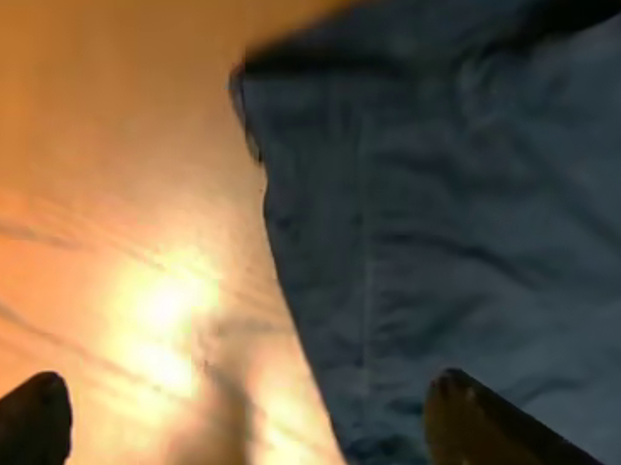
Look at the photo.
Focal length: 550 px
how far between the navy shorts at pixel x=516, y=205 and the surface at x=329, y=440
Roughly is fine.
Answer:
18 centimeters
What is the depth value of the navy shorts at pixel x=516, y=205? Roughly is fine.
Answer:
32 centimeters
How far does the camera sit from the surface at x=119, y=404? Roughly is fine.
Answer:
34 centimeters
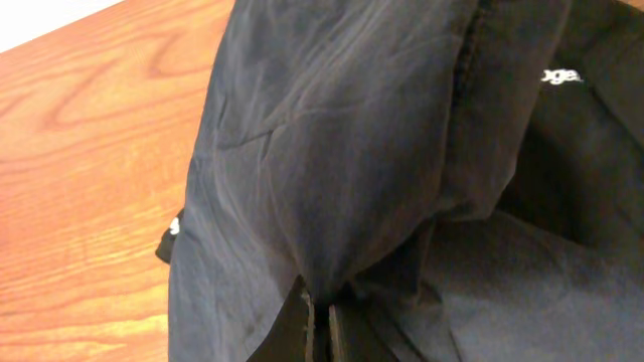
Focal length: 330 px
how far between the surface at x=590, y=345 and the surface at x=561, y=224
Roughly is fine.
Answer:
8 centimeters
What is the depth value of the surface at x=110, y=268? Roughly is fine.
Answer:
32 centimeters
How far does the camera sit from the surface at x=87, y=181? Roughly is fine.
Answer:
33 centimeters
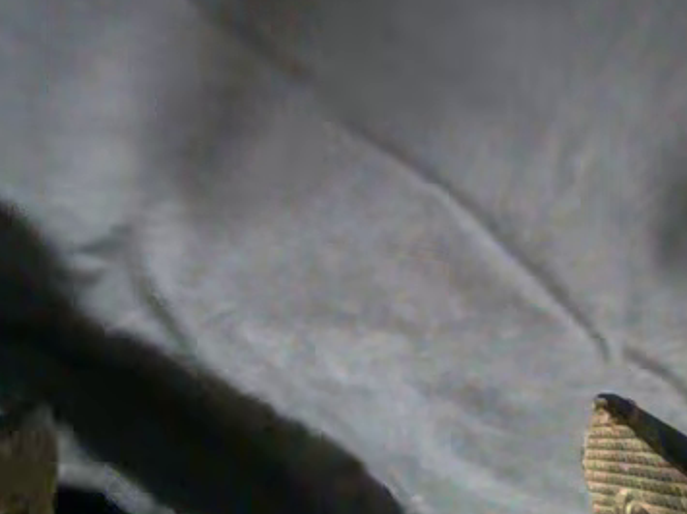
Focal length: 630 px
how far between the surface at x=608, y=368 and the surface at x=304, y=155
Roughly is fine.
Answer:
8 centimeters
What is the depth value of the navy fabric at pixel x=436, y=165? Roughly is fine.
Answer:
12 centimeters
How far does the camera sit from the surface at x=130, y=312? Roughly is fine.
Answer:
16 centimeters
